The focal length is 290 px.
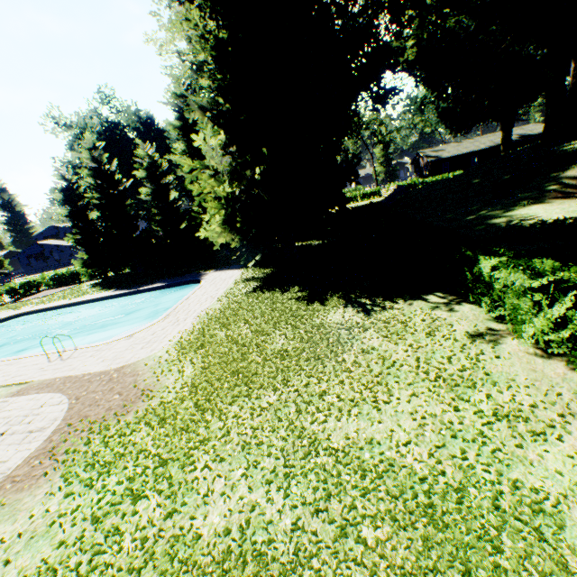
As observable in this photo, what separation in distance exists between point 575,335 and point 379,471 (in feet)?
18.5

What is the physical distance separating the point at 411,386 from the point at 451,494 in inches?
98.0

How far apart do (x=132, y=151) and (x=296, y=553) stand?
174ft

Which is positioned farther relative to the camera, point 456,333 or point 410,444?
point 456,333

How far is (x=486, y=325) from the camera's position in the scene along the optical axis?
27.0 ft

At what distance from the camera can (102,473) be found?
613 centimetres

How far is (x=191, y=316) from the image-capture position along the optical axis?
569 inches

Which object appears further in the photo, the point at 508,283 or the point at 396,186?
the point at 396,186

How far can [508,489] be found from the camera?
4.21 meters

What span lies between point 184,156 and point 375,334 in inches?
1050

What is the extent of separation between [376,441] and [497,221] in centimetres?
1721

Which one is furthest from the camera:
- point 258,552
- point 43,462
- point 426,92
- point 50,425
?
point 426,92

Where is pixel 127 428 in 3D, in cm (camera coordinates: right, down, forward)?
(-413, 360, 741)

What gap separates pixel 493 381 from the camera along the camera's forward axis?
615cm

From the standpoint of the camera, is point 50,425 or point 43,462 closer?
point 43,462

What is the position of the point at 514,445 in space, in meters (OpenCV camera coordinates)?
(3.75, 2.61, 4.79)

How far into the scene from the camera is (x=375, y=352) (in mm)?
8172

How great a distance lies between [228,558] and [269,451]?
5.98 ft

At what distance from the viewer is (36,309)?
83.0 feet

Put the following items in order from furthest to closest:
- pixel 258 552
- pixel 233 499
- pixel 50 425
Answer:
pixel 50 425
pixel 233 499
pixel 258 552

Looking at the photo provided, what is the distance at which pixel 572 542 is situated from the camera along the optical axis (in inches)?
139

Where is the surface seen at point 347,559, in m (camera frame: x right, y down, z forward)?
(0.78, 3.59, 3.83)

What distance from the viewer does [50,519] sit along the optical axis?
5414mm
